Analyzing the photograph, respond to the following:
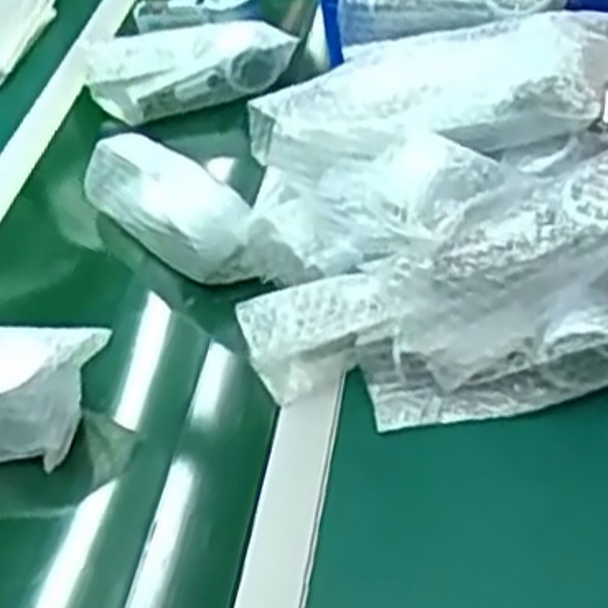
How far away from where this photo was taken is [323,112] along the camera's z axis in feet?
2.705

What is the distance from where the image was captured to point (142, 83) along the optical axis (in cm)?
106.7

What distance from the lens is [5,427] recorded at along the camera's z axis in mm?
763

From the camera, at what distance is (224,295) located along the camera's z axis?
2.979 feet

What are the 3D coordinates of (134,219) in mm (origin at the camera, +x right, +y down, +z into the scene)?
(-141, -70, 929)

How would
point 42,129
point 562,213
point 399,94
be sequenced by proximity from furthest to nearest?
point 42,129
point 399,94
point 562,213

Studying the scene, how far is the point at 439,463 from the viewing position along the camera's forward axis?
74.2 cm

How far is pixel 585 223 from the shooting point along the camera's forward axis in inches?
27.66

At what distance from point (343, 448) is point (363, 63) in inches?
11.56

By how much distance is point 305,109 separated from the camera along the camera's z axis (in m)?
0.843

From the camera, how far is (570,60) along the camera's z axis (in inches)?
29.32

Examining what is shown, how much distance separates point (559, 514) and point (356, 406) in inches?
5.96

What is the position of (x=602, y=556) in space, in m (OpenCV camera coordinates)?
(0.195, 0.165, 0.726)

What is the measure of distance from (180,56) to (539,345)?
0.510 metres

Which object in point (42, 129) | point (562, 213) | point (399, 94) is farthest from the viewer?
point (42, 129)

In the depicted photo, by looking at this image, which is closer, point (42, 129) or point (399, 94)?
point (399, 94)

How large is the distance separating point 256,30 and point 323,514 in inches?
21.43

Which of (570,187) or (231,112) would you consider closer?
(570,187)

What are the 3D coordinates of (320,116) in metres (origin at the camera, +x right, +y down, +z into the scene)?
(0.012, -0.139, 0.823)

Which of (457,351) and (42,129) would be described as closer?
(457,351)

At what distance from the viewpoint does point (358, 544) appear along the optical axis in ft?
2.425

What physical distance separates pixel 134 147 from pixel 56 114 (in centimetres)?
17.1

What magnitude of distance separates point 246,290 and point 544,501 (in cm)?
29.8
